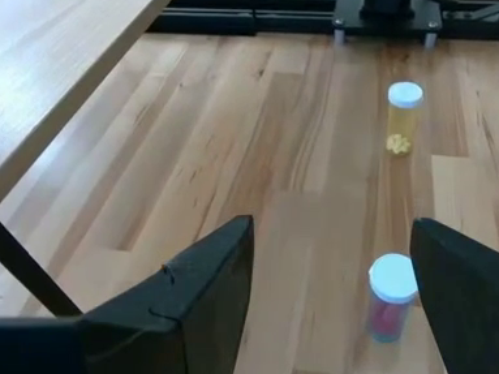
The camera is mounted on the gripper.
In normalised coordinates running from -1 at the left edge to +1 at the right edge, is the yellow bottle at 405,94's horizontal coordinate negative or positive?
(a) negative
(b) positive
Answer: b
When handing tools across in bottom-to-top image order, which of the yellow bottle at 405,94 or the small pink bottle at 394,286 passes over last?
(a) the yellow bottle
(b) the small pink bottle
Answer: a
Suppose the image is a map with north at the top. Is the yellow bottle at 405,94 north of the small pink bottle at 394,286?
(a) yes
(b) no
Answer: a
